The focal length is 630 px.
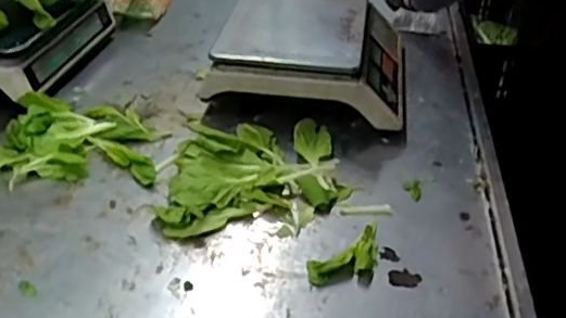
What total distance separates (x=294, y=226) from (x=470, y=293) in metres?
0.225

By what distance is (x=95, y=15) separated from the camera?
1160 mm

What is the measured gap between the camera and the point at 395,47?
1.132 meters

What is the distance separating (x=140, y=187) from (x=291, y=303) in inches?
11.09

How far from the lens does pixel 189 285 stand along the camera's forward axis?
0.706 meters

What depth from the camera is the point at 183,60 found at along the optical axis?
1.133 m

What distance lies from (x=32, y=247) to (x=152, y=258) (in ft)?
0.482

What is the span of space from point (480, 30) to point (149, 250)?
3.192 ft

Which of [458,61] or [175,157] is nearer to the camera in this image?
[175,157]

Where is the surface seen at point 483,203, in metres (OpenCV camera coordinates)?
(0.263, 0.058, 0.815)

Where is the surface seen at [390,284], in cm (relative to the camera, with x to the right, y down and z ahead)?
(12.2, 14.3, 71.4)

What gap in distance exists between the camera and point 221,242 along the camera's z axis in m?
0.762

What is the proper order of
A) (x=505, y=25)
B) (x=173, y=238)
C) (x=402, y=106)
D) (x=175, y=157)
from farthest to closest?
(x=505, y=25) > (x=402, y=106) > (x=175, y=157) > (x=173, y=238)

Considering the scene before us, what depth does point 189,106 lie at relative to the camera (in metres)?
1.008

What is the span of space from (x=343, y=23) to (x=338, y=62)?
155 mm

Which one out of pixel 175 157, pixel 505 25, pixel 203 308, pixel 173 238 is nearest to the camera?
pixel 203 308

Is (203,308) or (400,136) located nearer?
(203,308)

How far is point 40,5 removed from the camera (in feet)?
3.214

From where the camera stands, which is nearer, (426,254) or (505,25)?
(426,254)

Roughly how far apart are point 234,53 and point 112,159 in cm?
23.6

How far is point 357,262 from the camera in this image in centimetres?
73.0

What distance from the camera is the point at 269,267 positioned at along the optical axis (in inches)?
28.74

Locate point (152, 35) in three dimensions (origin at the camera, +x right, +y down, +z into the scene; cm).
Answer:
(-25.3, -24.1, 121.4)
